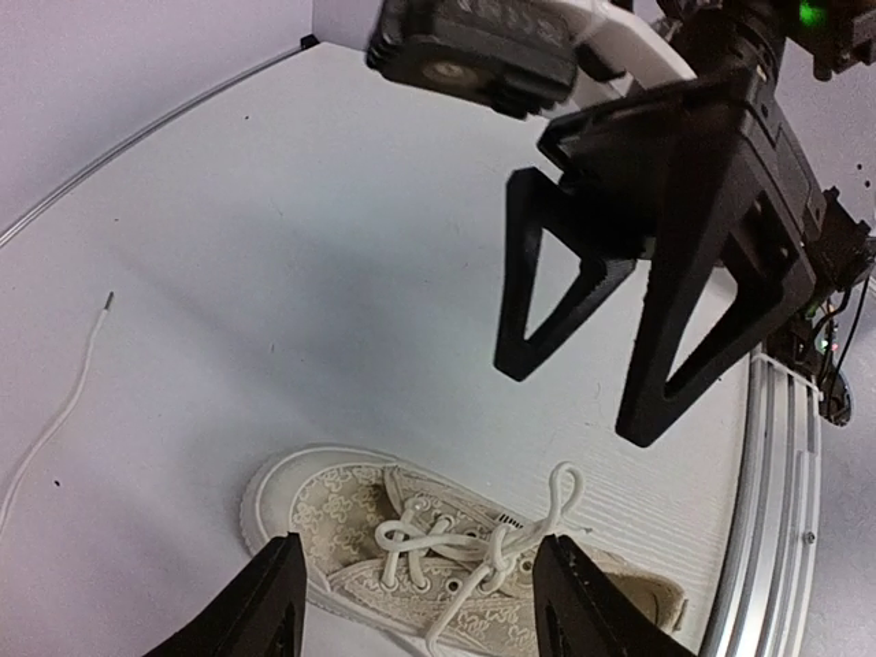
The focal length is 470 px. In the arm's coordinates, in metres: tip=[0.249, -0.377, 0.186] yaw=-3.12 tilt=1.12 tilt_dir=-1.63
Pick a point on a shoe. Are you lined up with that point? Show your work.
Shoe: pixel (412, 555)
Spot straight below the gripper: (385, 598)
Gap right in the picture ≈ 0.012 m
Gap up in the picture ≈ 0.022 m
Picture right, in the arm's axes = (cos(yaw), sin(yaw)) = (cos(-3.12), sin(-3.12)) = (-1.000, -0.022)
Picture up, in the arm's axes = (-sin(yaw), cos(yaw)) = (0.022, -1.000)
Move = gap right × picture right + gap up × picture up = 0.012 × (-1.000, -0.022) + 0.022 × (0.022, -1.000) = (-0.012, -0.022) m
New position = tip + move = (0.249, -0.377) + (-0.012, -0.022) = (0.237, -0.399) m
Length of the move = √((-0.012)² + (-0.022)²) = 0.025 m
Lined up (within 0.02 m)? 0.025 ≥ 0.02, so no
